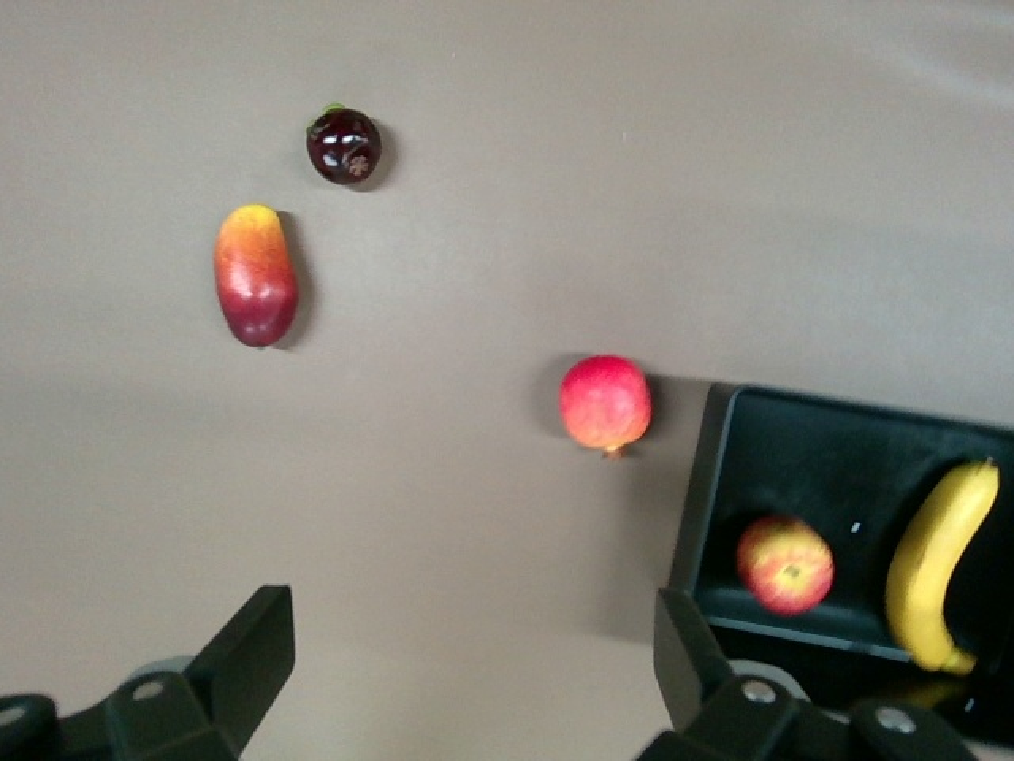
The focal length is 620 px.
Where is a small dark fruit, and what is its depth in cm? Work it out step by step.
Position in the image: (343, 138)
Endpoints: (318, 171), (370, 120)
Span in pixels = sqrt((370 - 318)^2 + (171 - 120)^2) = 73 px
Real span: about 5.9 cm
Distance = focal length * real span / span in pixels = 620 * 5.9 / 73 = 50.1 cm
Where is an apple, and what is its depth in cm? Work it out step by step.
Position in the image: (783, 558)
Endpoints: (754, 593), (815, 533)
Span in pixels = sqrt((815 - 754)^2 + (593 - 533)^2) = 86 px
Real span: about 6.9 cm
Distance = focal length * real span / span in pixels = 620 * 6.9 / 86 = 49.7 cm
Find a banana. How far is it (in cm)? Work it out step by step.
Position in the image: (953, 514)
Endpoints: (924, 668), (951, 470)
Span in pixels = sqrt((951 - 924)^2 + (668 - 470)^2) = 200 px
Real span: about 17.5 cm
Distance = focal length * real span / span in pixels = 620 * 17.5 / 200 = 54.2 cm
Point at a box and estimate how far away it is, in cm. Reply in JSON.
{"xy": [846, 466], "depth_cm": 53.5}
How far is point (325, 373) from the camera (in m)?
0.570
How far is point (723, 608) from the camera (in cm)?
56.2
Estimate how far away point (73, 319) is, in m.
0.587
